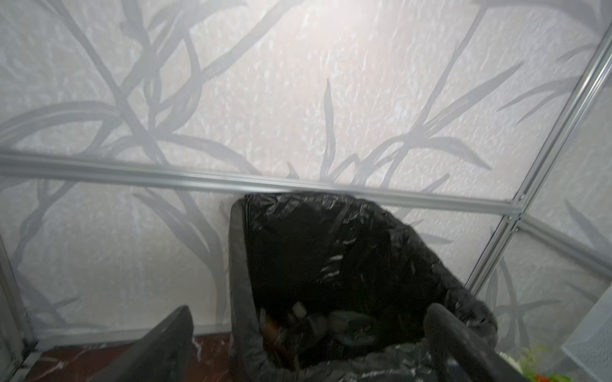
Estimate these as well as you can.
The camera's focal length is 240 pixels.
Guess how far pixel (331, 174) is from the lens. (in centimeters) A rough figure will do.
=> 54 cm.
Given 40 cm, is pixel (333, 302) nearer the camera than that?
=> Nope.
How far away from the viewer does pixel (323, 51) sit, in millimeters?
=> 423 mm.
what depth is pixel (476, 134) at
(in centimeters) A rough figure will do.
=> 57 cm.
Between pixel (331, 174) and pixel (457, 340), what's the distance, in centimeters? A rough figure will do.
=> 47 cm.
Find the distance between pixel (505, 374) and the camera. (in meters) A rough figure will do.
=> 0.06 m.
